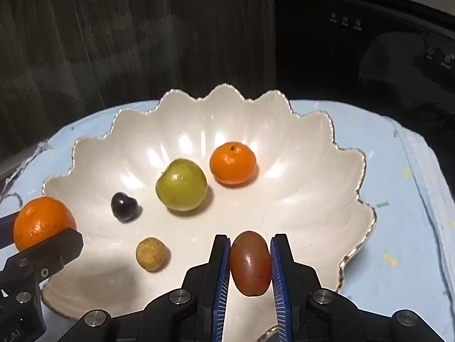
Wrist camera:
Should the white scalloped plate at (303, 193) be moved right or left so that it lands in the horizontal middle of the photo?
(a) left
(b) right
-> a
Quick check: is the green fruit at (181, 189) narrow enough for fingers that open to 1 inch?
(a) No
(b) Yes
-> a
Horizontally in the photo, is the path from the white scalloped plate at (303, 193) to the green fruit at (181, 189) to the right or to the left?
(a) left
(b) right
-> a
